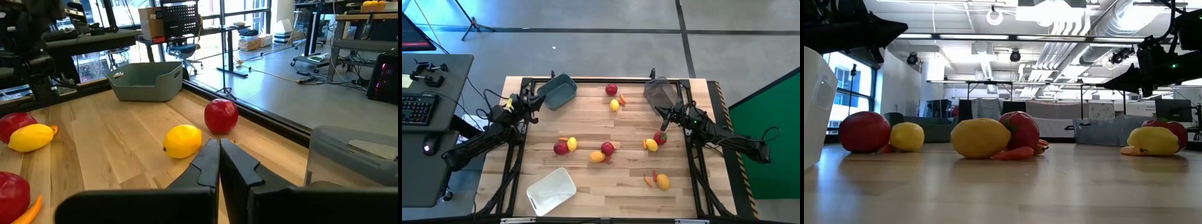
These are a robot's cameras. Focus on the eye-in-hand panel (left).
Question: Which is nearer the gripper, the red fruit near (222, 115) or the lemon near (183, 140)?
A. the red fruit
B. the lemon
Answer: B

